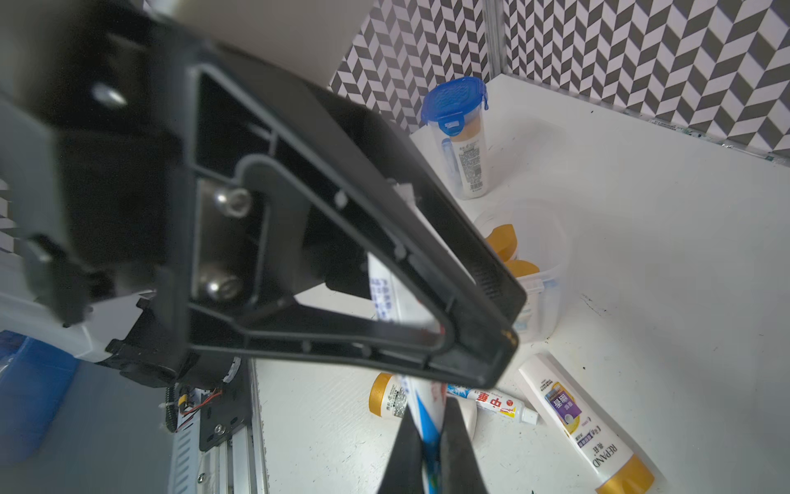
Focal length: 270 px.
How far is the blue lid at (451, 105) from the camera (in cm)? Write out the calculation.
True size ≈ 8.5 cm
Edge pixels: (434, 121), (481, 80)
Apparent size = √((481 − 434)² + (121 − 80)²) = 62 px
Depth = focal length × true size ÷ apparent size = 270 × 8.5 ÷ 62 = 37.0 cm
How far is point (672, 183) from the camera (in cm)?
36.7
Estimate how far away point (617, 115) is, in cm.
47.7
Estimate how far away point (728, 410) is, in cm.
22.9
